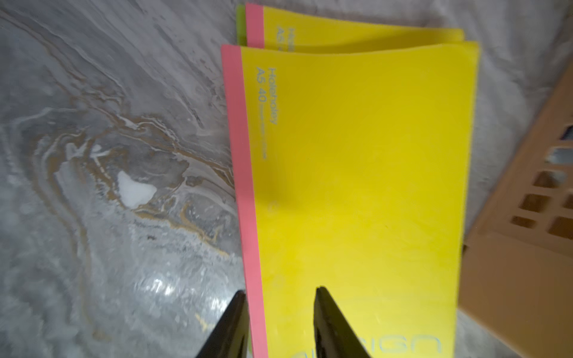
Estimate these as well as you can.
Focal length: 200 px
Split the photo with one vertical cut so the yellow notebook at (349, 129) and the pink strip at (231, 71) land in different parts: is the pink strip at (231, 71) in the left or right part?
left

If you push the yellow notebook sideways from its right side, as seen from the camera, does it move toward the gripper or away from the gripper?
toward the gripper

